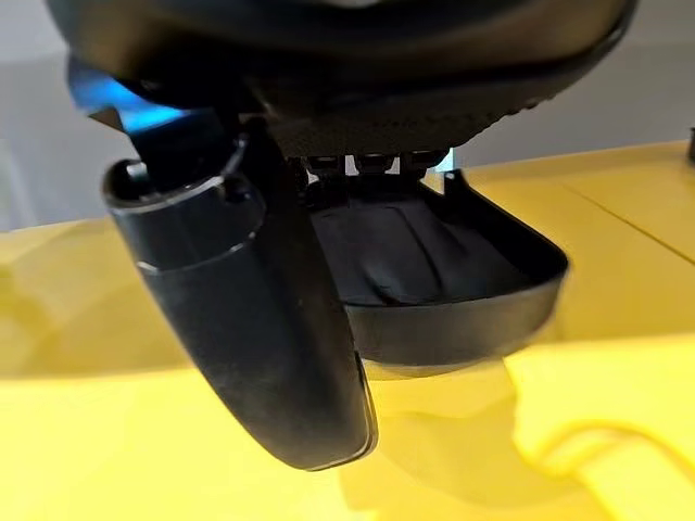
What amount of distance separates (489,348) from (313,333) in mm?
85

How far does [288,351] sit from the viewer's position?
65 millimetres

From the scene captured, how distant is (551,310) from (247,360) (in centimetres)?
12.1

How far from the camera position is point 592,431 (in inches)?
5.57

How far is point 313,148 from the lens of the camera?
80 mm

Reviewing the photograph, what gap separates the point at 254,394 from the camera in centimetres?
6.8

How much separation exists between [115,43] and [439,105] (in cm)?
5.0

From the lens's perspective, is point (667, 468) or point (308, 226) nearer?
point (308, 226)

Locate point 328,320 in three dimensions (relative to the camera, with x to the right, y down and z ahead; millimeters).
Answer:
(-4, 11, 69)

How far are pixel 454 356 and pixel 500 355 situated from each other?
2.0cm

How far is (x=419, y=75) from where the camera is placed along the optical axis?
51 millimetres

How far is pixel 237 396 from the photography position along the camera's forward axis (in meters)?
0.07

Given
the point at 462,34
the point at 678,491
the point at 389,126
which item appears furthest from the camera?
the point at 678,491

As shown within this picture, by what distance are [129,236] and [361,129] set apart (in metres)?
0.05

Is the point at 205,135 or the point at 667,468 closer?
the point at 205,135

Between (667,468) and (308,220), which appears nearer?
(308,220)

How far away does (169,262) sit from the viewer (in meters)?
0.05

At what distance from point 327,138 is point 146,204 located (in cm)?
3.9

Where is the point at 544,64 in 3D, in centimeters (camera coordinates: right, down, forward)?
(3.1, -3.2, 5.1)

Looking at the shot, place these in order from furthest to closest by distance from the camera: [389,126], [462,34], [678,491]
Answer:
1. [678,491]
2. [389,126]
3. [462,34]

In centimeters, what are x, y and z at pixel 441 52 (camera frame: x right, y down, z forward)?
(1.4, -3.1, 4.7)

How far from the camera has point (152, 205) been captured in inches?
1.97

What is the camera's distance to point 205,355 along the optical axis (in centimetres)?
6.3
